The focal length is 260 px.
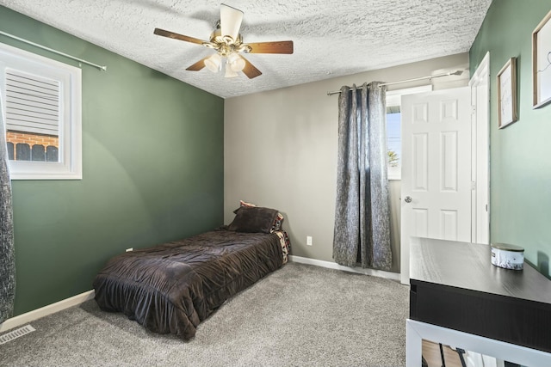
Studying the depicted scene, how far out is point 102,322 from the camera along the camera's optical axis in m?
2.10

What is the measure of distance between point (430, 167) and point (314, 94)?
1713 millimetres

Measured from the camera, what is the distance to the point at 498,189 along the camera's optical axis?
67.2 inches

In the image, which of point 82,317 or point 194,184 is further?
point 194,184

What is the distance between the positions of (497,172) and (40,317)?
3.66 m

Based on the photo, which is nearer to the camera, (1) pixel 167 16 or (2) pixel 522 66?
(2) pixel 522 66

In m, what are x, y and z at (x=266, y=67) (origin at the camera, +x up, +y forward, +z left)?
(1.36, 3.03, 0.11)

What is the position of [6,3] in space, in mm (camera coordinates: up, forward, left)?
(1348, 1938, 2016)

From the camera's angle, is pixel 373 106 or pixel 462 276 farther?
pixel 373 106

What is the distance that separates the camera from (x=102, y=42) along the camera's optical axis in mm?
2475

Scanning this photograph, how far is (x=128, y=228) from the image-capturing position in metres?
2.83

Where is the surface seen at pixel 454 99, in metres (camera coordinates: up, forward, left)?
(0.82, 2.51, -1.73)

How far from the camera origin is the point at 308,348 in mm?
1799

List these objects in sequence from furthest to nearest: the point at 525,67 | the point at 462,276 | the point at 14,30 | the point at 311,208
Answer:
1. the point at 311,208
2. the point at 14,30
3. the point at 525,67
4. the point at 462,276

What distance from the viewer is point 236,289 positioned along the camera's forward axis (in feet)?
8.25

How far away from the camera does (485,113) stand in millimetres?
2039

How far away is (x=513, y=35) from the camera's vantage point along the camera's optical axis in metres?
1.43

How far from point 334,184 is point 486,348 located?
2552 millimetres

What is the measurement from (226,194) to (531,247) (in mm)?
3620

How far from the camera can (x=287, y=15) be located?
2.08 m

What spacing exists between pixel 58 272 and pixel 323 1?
3139 mm

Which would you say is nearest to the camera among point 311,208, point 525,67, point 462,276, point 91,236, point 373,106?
point 462,276

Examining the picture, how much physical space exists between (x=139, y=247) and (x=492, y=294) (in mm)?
3087
